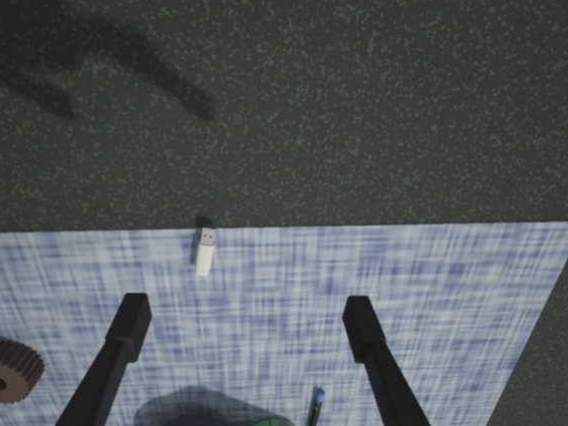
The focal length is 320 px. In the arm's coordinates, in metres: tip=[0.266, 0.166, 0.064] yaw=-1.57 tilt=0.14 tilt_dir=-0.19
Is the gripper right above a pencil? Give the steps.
Pencil: pixel (314, 419)
Spot straight below the gripper: (245, 197)
Error right in the picture ≈ 0.067 m
Error up in the picture ≈ -0.217 m
Picture right, in the arm's axes = (cos(yaw), sin(yaw)) = (cos(-1.57), sin(-1.57)) = (0.001, -1.000)
Picture up, in the arm's axes = (-sin(yaw), cos(yaw)) = (1.000, 0.001)
Move = error right × picture right + error up × picture up = 0.067 × (0.001, -1.000) + (-0.217) × (1.000, 0.001) = (-0.217, -0.067) m
Goal = tip + move = (0.266, 0.166) + (-0.217, -0.067) = (0.049, 0.099) m
Length of the move = √((-0.217)² + (-0.067)²) = 0.227 m
Lined up (within 0.02 m)? 0.227 ≥ 0.02, so no
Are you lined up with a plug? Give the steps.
Plug: pixel (205, 251)
Spot straight below the gripper: (245, 197)
Error right in the picture ≈ -0.026 m
Error up in the picture ≈ -0.034 m
Picture right, in the arm's axes = (cos(yaw), sin(yaw)) = (cos(-1.57), sin(-1.57)) = (0.001, -1.000)
Picture up, in the arm's axes = (-sin(yaw), cos(yaw)) = (1.000, 0.001)
Move = error right × picture right + error up × picture up = -0.026 × (0.001, -1.000) + (-0.034) × (1.000, 0.001) = (-0.034, 0.026) m
Goal = tip + move = (0.266, 0.166) + (-0.034, 0.026) = (0.232, 0.192) m
Length of the move = √((-0.034)² + 0.026²) = 0.043 m
Lined up (within 0.02 m)? 0.043 ≥ 0.02, so no
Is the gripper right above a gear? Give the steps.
Gear: pixel (4, 366)
Spot straight below the gripper: (245, 197)
Error right in the picture ≈ -0.176 m
Error up in the picture ≈ -0.125 m
Picture right, in the arm's axes = (cos(yaw), sin(yaw)) = (cos(-1.57), sin(-1.57)) = (0.001, -1.000)
Picture up, in the arm's axes = (-sin(yaw), cos(yaw)) = (1.000, 0.001)
Move = error right × picture right + error up × picture up = -0.176 × (0.001, -1.000) + (-0.125) × (1.000, 0.001) = (-0.125, 0.176) m
Goal = tip + move = (0.266, 0.166) + (-0.125, 0.176) = (0.141, 0.342) m
Length of the move = √((-0.125)² + 0.176²) = 0.216 m
Lined up (within 0.02 m)? 0.216 ≥ 0.02, so no
